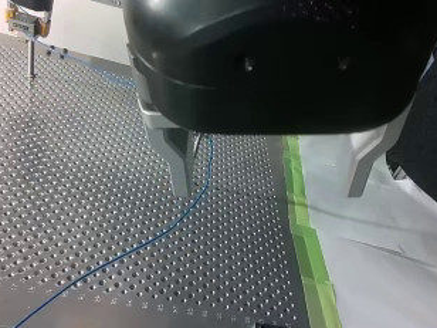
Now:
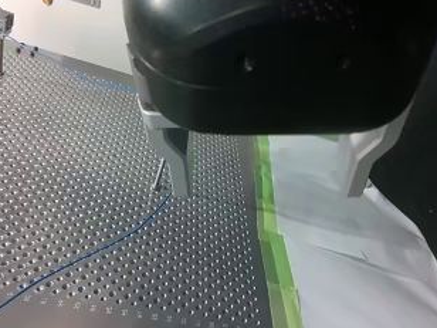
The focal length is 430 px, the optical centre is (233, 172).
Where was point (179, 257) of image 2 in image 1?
[212, 252]
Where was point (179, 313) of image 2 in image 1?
[214, 307]
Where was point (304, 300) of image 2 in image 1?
[340, 294]
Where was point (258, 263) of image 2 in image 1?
[292, 257]
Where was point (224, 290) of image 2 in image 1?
[259, 284]
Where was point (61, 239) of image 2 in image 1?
[96, 236]
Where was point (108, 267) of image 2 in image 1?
[143, 263]
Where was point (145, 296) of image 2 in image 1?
[180, 290]
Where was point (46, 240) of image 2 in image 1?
[81, 237]
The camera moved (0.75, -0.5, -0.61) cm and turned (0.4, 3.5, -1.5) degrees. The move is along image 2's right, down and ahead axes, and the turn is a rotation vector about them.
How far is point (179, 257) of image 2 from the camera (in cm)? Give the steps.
Match in image 1: (212, 252)
Lens distortion: small
Without the rotation = (212, 252) rotated by (-0.4, -3.5, 1.5) degrees = (183, 255)
Disparity in x = 183 - 179 = 4 px, too small to triangulate
Depth ≈ 66.8 cm
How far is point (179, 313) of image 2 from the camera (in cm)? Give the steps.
Match in image 1: (214, 307)
Lens distortion: small
Without the rotation = (214, 307) rotated by (-0.4, -3.5, 1.5) degrees = (184, 310)
Disparity in x = 184 - 179 = 5 px, too small to triangulate
Depth ≈ 59.3 cm
